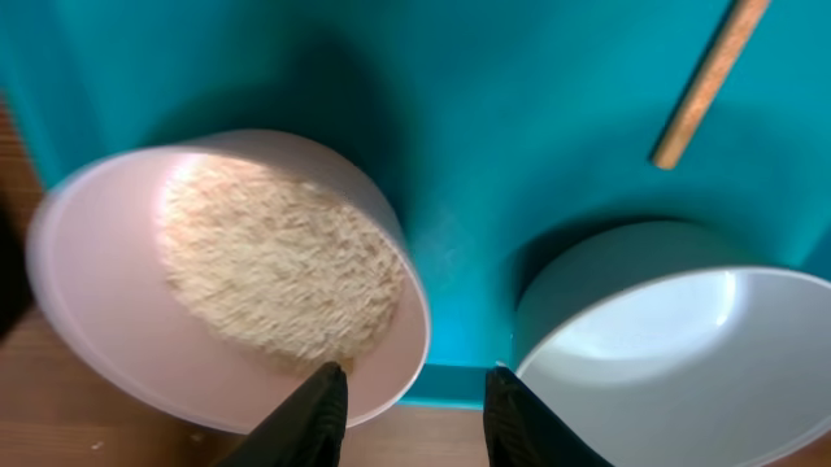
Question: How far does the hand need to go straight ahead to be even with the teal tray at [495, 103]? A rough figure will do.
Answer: 7 centimetres more.

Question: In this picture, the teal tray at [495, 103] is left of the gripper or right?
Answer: Right, judging by the image.

